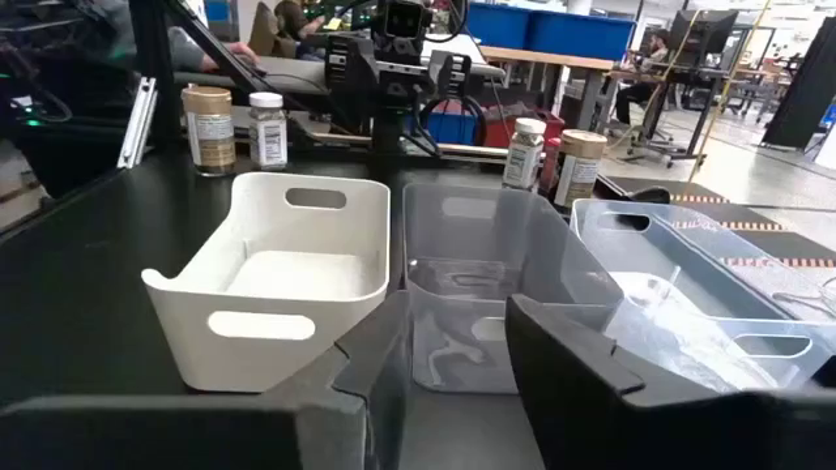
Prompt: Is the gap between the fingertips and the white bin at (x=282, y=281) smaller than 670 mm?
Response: Yep

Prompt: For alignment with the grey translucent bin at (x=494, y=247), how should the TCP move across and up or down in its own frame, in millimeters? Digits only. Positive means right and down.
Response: (+61, +108)

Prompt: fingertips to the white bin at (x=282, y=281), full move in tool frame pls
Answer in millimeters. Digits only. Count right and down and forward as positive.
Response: (-139, +113, +249)

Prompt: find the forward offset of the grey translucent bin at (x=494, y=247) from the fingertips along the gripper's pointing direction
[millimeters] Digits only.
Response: 321

